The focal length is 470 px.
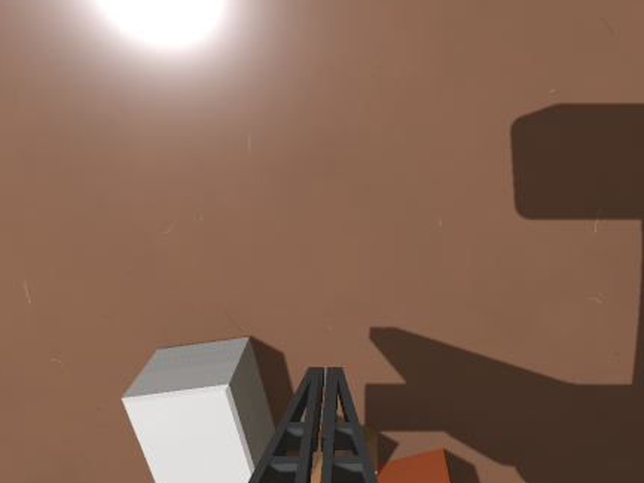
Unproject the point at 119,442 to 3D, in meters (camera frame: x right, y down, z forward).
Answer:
(-0.089, 0.089, 0.219)

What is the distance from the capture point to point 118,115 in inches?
6.65

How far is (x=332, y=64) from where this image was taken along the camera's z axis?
15.7 centimetres

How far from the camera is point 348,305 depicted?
18.6 cm

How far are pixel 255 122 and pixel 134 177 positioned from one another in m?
0.049

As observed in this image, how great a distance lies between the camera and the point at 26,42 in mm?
164

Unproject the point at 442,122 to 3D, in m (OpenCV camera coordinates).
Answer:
(0.042, -0.041, 0.159)

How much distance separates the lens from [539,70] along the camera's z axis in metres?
0.151

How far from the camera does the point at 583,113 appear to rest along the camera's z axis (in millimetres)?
154

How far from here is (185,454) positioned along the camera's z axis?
17.5 centimetres

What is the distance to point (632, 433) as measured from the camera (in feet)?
0.642
